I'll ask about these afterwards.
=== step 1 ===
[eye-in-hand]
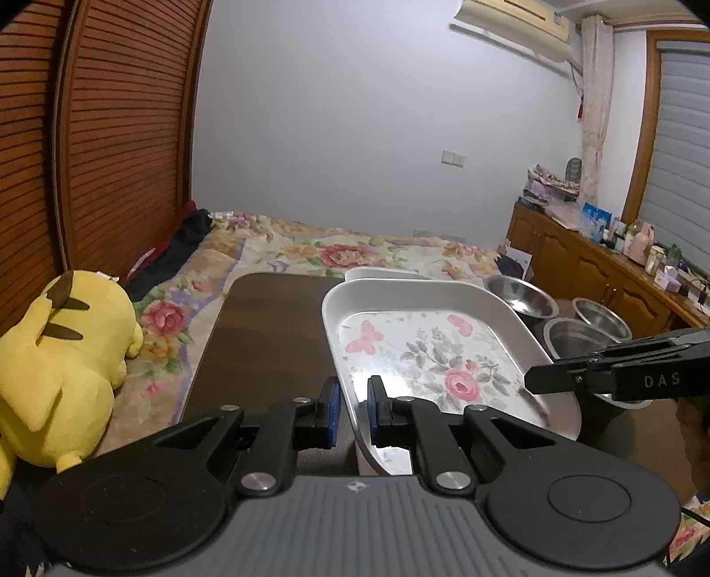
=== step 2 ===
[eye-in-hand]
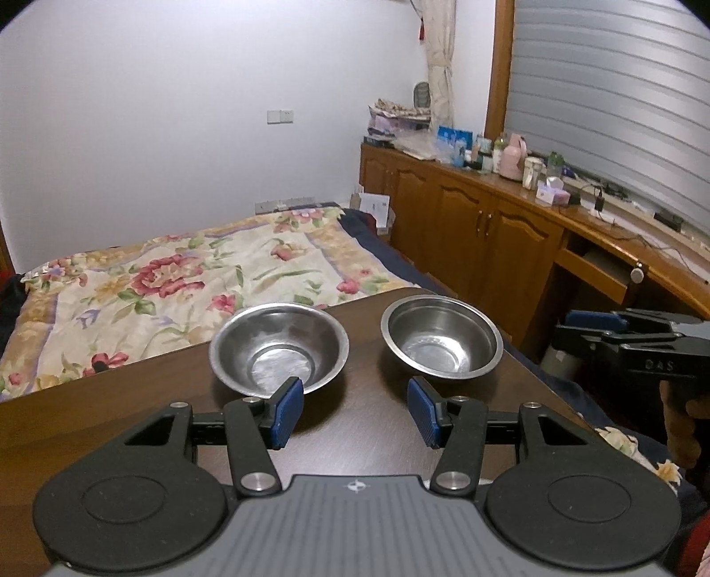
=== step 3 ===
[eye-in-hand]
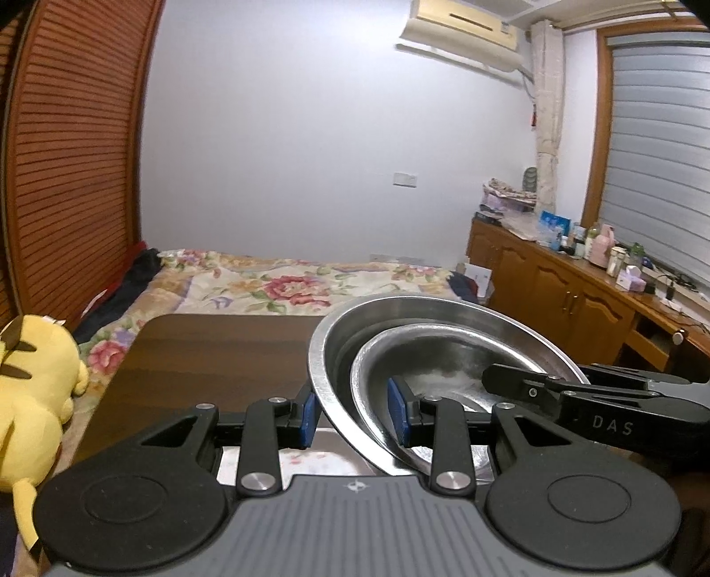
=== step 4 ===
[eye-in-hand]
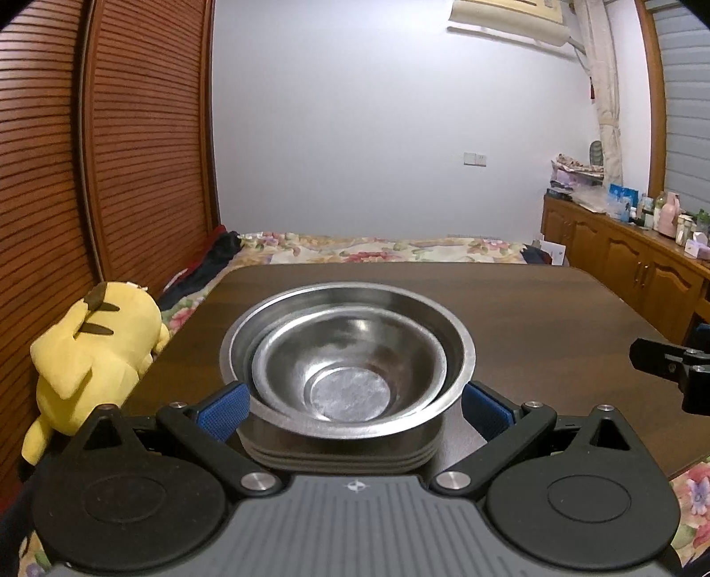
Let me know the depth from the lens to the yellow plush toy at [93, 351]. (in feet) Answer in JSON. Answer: {"value_ft": 1.6}
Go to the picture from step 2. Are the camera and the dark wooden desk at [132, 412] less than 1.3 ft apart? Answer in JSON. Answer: {"value": true}
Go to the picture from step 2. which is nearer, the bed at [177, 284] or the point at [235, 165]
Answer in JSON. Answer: {"value": "bed at [177, 284]"}
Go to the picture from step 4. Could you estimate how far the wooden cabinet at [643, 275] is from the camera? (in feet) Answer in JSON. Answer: {"value_ft": 3.7}
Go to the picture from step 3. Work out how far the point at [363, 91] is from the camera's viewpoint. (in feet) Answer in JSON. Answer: {"value_ft": 6.0}
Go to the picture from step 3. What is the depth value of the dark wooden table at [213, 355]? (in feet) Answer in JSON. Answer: {"value_ft": 1.3}
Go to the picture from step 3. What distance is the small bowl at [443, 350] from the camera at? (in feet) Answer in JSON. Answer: {"value_ft": 0.7}
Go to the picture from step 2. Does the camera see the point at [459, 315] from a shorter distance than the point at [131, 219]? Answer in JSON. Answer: {"value": true}
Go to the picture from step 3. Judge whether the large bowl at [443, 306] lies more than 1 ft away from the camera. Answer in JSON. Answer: {"value": false}
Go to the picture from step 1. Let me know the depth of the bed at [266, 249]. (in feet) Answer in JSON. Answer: {"value_ft": 4.0}
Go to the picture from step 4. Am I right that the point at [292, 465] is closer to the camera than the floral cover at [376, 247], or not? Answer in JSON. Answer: {"value": true}
